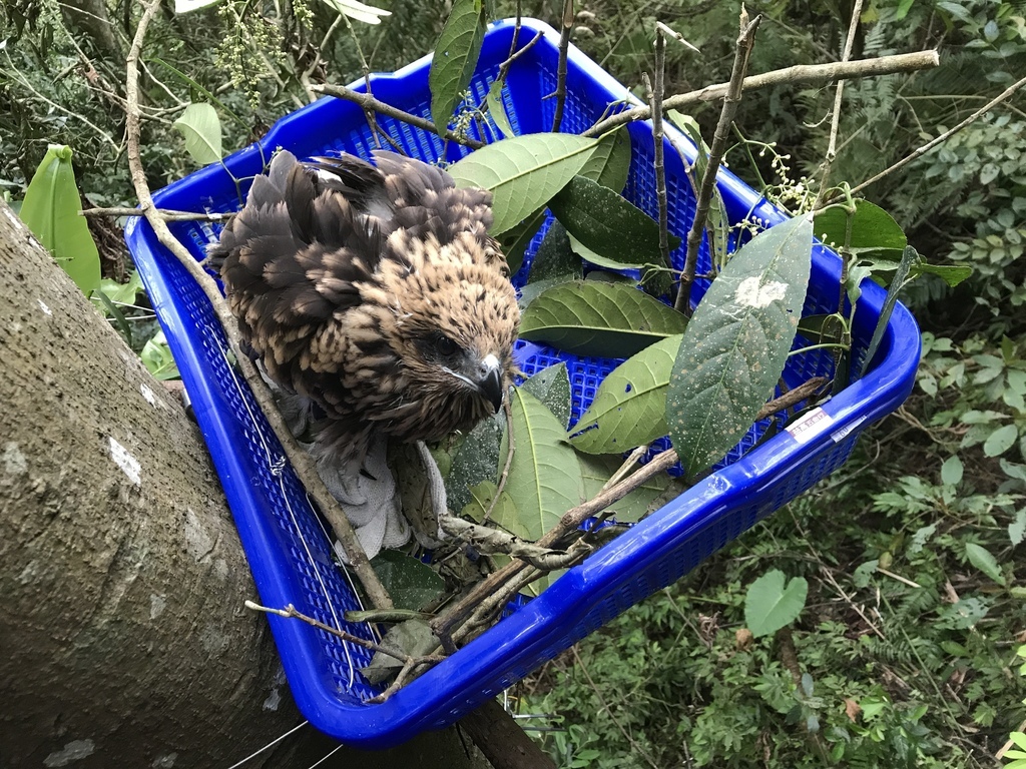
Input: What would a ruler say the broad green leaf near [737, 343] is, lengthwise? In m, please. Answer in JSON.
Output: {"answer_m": 0.177}
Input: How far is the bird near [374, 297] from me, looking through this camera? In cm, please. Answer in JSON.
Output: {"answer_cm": 72.1}
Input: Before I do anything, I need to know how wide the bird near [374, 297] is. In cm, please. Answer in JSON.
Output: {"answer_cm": 20.5}
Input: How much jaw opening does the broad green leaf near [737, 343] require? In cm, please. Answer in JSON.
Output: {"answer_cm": 6.8}
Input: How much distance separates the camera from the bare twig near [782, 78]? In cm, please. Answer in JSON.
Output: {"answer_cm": 68.8}
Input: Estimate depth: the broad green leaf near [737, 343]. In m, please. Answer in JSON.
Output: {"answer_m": 0.684}
